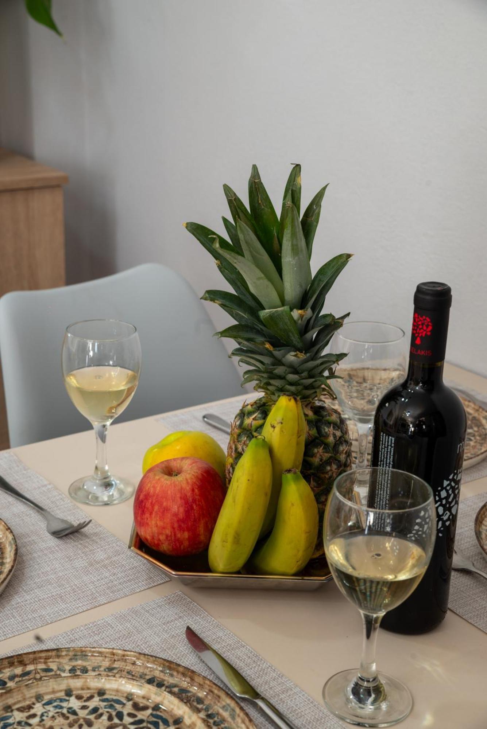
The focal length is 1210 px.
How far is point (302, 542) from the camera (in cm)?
104.5
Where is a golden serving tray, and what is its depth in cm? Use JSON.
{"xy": [240, 581], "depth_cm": 106.1}
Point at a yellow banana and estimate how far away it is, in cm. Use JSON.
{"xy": [283, 446], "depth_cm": 106.1}
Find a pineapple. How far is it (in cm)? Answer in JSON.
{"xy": [281, 322], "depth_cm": 105.4}
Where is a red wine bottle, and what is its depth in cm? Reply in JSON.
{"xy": [424, 450], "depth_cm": 97.7}
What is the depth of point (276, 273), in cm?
108.9
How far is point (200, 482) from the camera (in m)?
1.076
